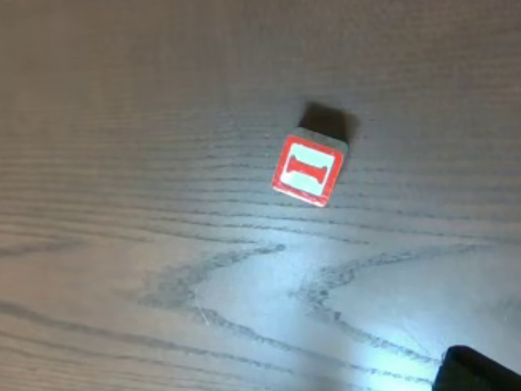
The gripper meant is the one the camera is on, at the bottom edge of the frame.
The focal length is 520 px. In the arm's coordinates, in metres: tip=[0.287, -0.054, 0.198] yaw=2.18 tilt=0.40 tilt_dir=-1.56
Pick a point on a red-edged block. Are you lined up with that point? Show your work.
Red-edged block: at (310, 162)
Going straight down, the gripper lands at: (310, 181)
Offset right in the image ≈ 0.000 m
Offset up in the image ≈ 0.010 m
Image right, in the arm's axes = (cos(yaw), sin(yaw)) = (cos(2.18), sin(2.18)) = (-0.572, 0.820)
Image up, in the arm's axes = (-sin(yaw), cos(yaw)) = (-0.820, -0.572)
Move = offset right × image right + offset up × image up = 0.000 × (-0.572, 0.820) + 0.010 × (-0.820, -0.572) = (-0.008, -0.006) m
Goal = tip + move = (0.287, -0.054) + (-0.008, -0.006) = (0.279, -0.060) m
Length of the move = √((-0.008)² + (-0.006)²) = 0.010 m
Lined up (within 0.02 m)? 0.010 < 0.02, so yes
